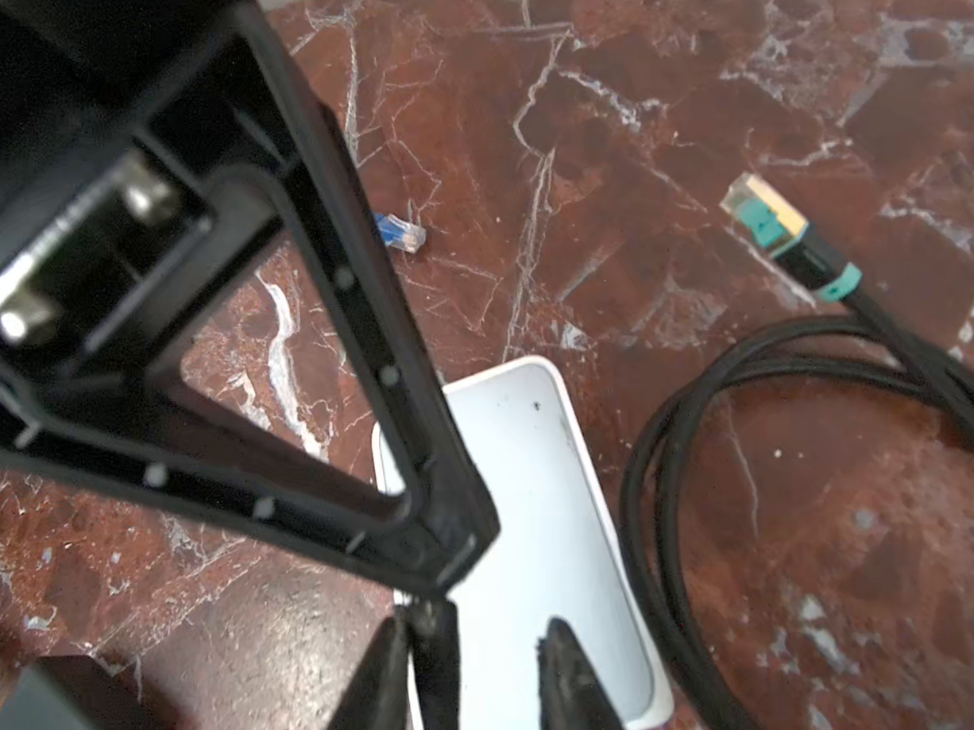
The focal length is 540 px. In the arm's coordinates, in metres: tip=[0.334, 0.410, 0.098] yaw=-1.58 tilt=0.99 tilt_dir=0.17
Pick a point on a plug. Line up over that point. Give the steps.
Plug: at (440, 679)
Spot straight below the gripper: (462, 642)
Error right in the image ≈ -0.001 m
Error up in the image ≈ -0.005 m
Image right, in the arm's axes = (cos(yaw), sin(yaw)) = (cos(-1.58), sin(-1.58)) = (-0.009, -1.000)
Image up, in the arm's axes = (-sin(yaw), cos(yaw)) = (1.000, -0.009)
Move = error right × image right + error up × image up = -0.001 × (-0.009, -1.000) + (-0.005) × (1.000, -0.009) = (-0.005, 0.001) m
New position = tip + move = (0.334, 0.410) + (-0.005, 0.001) = (0.329, 0.411) m
Distance to move = √((-0.005)² + 0.001²) = 0.005 m
Lined up to begin with (within 0.02 m)? 0.005 < 0.02, so yes
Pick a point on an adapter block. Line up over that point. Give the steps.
Adapter block: at (55, 729)
Spot straight below the gripper: (462, 642)
Error right in the image ≈ -0.156 m
Error up in the image ≈ -0.021 m
Image right, in the arm's axes = (cos(yaw), sin(yaw)) = (cos(-1.58), sin(-1.58)) = (-0.009, -1.000)
Image up, in the arm's axes = (-sin(yaw), cos(yaw)) = (1.000, -0.009)
Move = error right × image right + error up × image up = -0.156 × (-0.009, -1.000) + (-0.021) × (1.000, -0.009) = (-0.020, 0.156) m
New position = tip + move = (0.334, 0.410) + (-0.020, 0.156) = (0.314, 0.566) m
Distance to move = √((-0.020)² + 0.156²) = 0.157 m
Lined up to begin with (within 0.02 m)? 0.157 ≥ 0.02, so no
